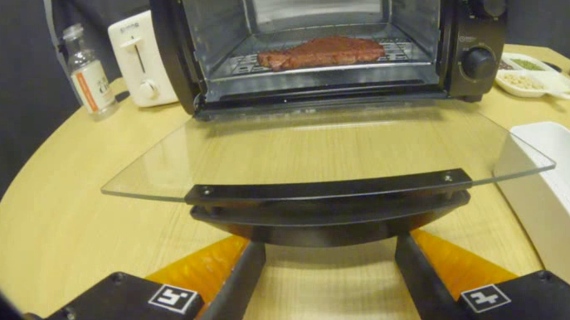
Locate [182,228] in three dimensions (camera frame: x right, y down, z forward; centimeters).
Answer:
(-8.1, 6.2, 19.0)

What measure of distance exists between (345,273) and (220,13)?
341 millimetres

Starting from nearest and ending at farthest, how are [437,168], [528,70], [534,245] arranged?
[534,245] < [437,168] < [528,70]

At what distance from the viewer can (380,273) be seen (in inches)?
5.40

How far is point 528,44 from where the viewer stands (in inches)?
17.80

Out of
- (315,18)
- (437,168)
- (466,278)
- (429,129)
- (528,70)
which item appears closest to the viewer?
(466,278)

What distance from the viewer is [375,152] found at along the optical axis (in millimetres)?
218

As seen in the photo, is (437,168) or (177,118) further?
(177,118)

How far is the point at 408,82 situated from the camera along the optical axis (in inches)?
9.24

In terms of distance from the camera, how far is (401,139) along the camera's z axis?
0.225 meters

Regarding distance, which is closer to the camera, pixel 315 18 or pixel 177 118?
pixel 177 118

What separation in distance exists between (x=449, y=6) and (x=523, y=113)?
0.570 feet

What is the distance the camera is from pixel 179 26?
211 mm

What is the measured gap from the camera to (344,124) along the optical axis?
0.254 m

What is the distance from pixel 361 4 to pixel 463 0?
0.789 feet

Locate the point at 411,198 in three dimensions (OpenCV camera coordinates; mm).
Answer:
(49, 19, 96)

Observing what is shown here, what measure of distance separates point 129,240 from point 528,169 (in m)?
0.300

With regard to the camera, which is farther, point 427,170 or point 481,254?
point 427,170

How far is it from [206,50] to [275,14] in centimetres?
19.5

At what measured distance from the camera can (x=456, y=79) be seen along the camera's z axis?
0.212 metres

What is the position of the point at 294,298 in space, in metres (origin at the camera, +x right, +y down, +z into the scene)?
(0.001, 0.092, 0.135)

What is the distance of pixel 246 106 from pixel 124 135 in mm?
205

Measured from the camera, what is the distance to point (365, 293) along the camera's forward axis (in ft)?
0.428
